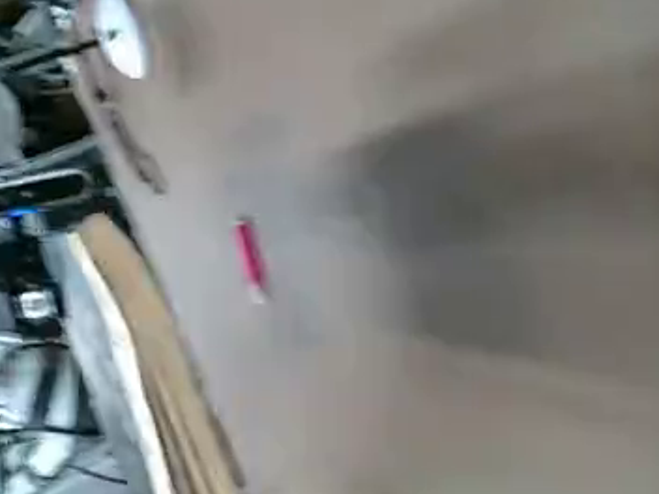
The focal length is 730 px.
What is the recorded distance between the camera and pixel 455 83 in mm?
497

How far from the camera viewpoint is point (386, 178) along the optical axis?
24.33 inches

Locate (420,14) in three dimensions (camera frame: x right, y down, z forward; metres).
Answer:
(0.058, -0.153, 0.500)

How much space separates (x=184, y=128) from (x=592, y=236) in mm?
723

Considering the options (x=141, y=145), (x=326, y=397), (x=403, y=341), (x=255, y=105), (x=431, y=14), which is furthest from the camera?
(x=141, y=145)

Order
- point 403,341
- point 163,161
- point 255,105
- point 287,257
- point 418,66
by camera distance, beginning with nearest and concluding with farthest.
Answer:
point 418,66 < point 403,341 < point 255,105 < point 287,257 < point 163,161

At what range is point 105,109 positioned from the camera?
1.42 m

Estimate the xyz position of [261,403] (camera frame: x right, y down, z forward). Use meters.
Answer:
(-0.123, 0.279, 1.277)

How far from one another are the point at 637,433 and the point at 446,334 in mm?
189

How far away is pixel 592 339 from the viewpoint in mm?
477

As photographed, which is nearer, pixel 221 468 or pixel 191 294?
pixel 221 468

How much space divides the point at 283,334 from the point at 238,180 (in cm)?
23.0

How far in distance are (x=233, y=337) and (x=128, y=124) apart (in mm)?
441

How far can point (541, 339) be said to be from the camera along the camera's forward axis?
0.52 m

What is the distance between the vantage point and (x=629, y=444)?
1.587 ft

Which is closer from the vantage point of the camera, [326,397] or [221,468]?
[221,468]

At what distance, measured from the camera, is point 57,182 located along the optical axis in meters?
0.56

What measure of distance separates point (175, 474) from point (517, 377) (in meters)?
0.34

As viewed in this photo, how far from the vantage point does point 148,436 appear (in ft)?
0.97

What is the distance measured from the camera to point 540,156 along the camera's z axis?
457mm

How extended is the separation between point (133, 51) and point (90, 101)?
50.2cm

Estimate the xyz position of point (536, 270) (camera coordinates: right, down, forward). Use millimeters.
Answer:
(135, 16, 500)
